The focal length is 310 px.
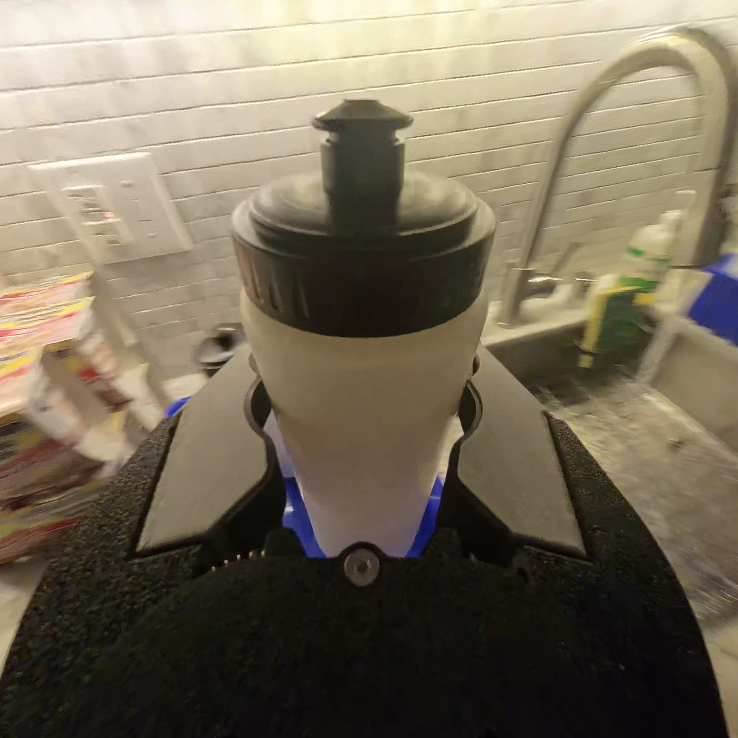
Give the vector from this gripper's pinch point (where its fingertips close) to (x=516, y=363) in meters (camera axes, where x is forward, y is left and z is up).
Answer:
(0.489, -0.306, -0.004)

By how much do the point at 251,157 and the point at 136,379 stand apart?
32.4cm

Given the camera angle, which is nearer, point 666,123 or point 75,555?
point 75,555

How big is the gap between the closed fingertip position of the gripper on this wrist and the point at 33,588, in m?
0.483

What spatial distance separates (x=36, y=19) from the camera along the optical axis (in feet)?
0.928

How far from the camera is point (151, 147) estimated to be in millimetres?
360

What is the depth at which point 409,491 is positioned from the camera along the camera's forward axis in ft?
0.377

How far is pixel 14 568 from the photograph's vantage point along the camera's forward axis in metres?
0.355

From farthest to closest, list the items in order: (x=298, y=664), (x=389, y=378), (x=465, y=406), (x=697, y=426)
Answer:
(x=697, y=426)
(x=465, y=406)
(x=389, y=378)
(x=298, y=664)

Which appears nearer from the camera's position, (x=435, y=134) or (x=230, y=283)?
(x=435, y=134)

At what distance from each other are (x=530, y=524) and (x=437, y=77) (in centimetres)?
52.0

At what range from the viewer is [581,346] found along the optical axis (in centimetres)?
58.7

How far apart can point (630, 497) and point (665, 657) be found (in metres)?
0.644

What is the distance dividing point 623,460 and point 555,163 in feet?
1.697

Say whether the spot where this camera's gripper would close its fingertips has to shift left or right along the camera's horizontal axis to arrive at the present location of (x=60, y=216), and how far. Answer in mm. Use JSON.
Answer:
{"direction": "left", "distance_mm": 376}

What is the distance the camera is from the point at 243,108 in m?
0.360

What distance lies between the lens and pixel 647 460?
0.565 m

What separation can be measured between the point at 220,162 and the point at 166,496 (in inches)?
17.77

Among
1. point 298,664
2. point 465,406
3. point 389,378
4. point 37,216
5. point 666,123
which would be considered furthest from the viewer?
point 666,123

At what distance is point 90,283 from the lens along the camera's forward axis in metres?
0.413

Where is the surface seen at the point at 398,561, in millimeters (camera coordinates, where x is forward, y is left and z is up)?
(52, -5, -33)

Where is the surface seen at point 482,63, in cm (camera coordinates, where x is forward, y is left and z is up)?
(39.3, -14.4, 38.8)

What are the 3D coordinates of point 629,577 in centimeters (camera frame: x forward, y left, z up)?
(5.4, -4.6, -3.7)

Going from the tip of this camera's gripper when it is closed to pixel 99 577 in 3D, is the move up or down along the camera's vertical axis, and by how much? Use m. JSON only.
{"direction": "down", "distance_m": 0.051}

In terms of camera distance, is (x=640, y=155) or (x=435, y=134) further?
(x=640, y=155)

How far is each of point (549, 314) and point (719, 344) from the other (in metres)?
0.263

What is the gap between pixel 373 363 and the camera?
67 mm
